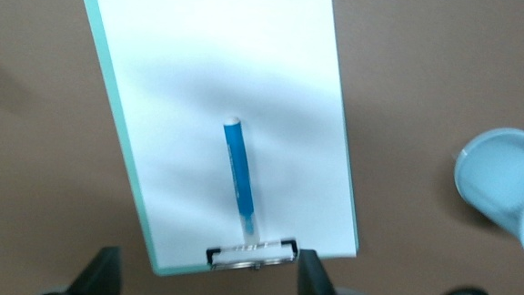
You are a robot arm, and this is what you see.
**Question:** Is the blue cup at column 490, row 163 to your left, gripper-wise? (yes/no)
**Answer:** no

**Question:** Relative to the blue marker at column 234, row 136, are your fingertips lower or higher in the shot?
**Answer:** In the shot, the fingertips appear lower than the blue marker at column 234, row 136.

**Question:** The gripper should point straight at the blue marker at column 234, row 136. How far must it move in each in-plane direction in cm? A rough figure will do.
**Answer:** The lateral and vertical move bringing the gripper in line with the blue marker at column 234, row 136 is 1 cm to the right and 4 cm up.

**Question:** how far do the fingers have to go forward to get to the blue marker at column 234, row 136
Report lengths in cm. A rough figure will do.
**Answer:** Along the tool axis, the blue marker at column 234, row 136 sits beyond the tool tip by 18 cm.

